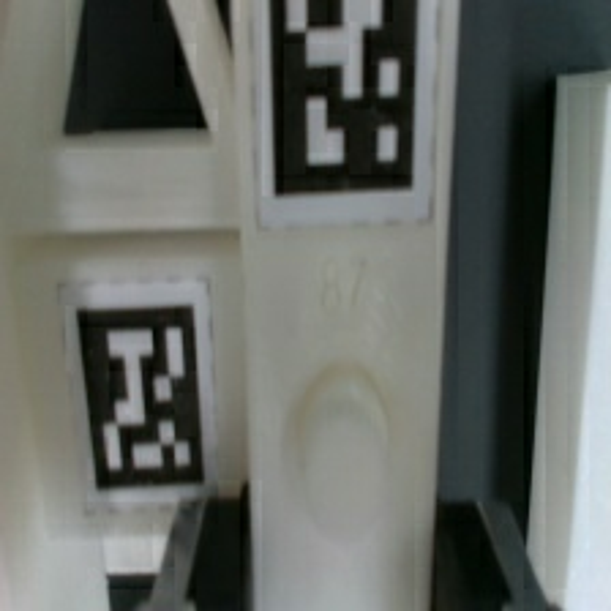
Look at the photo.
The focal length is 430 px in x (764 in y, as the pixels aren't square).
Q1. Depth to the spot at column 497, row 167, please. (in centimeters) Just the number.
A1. 17.4

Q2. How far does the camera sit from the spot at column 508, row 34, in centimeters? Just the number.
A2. 16.4

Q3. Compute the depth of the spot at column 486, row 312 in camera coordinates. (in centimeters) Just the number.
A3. 18.5

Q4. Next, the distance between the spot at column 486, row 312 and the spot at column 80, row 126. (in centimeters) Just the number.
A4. 17.1

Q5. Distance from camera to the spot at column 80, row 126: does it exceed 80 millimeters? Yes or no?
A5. Yes

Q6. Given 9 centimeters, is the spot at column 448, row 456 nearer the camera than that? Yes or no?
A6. No

